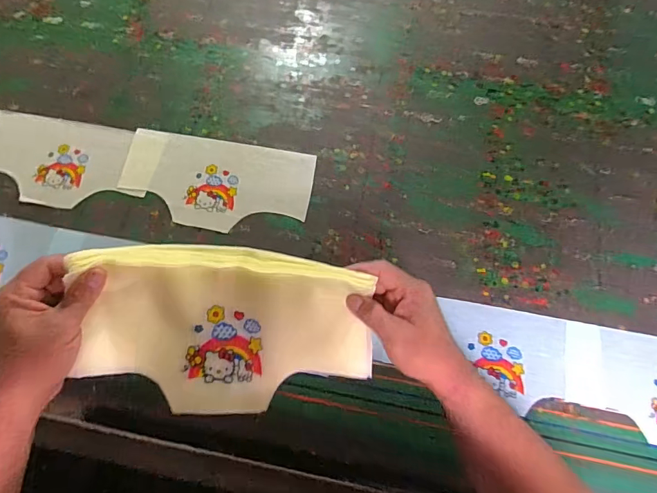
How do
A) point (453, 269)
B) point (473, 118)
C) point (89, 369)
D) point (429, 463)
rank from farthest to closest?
point (473, 118), point (453, 269), point (429, 463), point (89, 369)

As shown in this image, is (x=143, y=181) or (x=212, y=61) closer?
(x=143, y=181)

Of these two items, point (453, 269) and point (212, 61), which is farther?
point (212, 61)

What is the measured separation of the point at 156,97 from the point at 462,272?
579mm

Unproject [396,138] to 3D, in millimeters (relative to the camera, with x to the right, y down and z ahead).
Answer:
(108, -175, 711)

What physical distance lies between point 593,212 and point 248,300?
1.742 feet

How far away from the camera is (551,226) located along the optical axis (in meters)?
0.672

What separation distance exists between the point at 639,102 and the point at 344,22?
1.683ft

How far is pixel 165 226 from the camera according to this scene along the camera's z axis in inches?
25.18

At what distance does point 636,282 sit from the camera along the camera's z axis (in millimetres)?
640

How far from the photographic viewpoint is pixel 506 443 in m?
0.423

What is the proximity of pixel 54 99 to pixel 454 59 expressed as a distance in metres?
0.700

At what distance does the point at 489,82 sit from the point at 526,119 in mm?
89

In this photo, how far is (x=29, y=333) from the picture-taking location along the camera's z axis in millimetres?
351

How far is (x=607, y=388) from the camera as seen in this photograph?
1.971 feet

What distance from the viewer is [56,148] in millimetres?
681

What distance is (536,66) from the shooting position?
77.3 centimetres

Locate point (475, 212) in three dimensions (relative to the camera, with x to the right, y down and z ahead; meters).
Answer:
(0.218, -0.052, 0.671)

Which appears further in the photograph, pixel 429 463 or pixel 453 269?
pixel 453 269

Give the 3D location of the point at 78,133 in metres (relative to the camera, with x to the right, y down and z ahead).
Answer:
(-0.419, -0.189, 0.690)

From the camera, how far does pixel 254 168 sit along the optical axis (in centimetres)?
67.7

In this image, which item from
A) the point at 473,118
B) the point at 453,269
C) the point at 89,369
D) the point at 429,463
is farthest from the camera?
the point at 473,118

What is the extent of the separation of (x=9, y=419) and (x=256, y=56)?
2.157 ft
